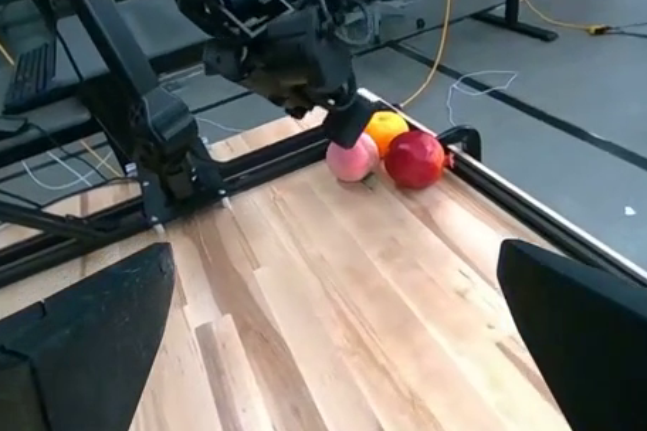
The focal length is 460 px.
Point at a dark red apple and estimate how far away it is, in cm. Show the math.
Location: (415, 158)
Edge pixels: (385, 159), (444, 159)
Size in pixels = 444 - 385 = 59 px
Actual size ≈ 8.0 cm
Depth = focal length * actual size / size in pixels = 460 * 8.0 / 59 = 62.4 cm
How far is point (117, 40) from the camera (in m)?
0.577
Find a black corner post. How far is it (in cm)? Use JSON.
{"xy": [507, 23], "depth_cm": 324.9}
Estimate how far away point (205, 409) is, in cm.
44.8
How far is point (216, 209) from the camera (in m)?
0.708
